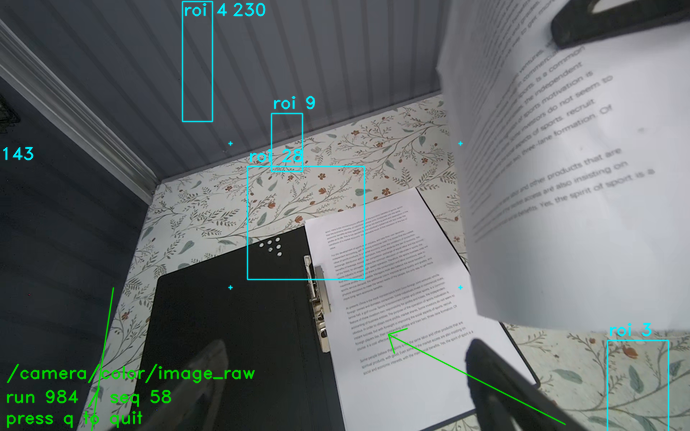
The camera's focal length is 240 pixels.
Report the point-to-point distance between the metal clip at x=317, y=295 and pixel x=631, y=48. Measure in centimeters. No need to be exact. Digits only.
35
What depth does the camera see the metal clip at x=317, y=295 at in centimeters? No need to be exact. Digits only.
36
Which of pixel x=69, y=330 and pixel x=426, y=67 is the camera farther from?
pixel x=426, y=67
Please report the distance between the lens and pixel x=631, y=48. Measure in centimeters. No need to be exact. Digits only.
11
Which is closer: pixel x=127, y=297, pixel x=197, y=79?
pixel x=127, y=297
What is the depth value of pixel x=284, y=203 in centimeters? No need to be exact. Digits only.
49
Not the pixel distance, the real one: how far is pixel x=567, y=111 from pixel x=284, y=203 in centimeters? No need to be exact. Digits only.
43
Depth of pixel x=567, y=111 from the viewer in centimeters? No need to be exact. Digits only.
12
